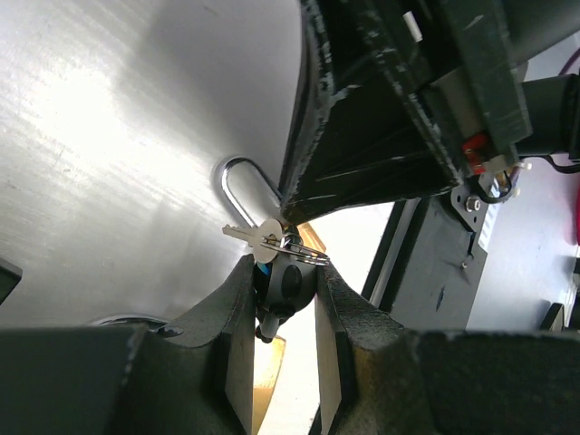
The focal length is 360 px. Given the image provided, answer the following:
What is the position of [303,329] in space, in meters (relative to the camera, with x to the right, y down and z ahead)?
(0.006, 0.062, 0.208)

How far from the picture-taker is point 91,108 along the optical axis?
126 mm

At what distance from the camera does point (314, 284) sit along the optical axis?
127mm

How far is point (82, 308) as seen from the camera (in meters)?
0.131

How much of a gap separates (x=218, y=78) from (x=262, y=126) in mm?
30

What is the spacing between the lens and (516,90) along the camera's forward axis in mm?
93

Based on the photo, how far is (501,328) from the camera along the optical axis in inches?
16.55

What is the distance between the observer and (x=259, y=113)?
172mm

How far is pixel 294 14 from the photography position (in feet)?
0.588

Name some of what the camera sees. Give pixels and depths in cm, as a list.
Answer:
- key (254, 237): 13.6 cm

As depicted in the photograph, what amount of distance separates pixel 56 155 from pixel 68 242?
3.0 centimetres

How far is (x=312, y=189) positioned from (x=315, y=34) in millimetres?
71

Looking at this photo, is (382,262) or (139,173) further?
(382,262)

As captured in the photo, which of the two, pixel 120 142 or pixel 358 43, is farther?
pixel 120 142

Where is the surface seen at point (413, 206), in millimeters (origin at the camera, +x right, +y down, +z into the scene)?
(96, -13, 282)

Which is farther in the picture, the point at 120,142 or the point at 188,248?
the point at 188,248

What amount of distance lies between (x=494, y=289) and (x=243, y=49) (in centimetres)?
37.2

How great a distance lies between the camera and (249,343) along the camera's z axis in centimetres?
10.4
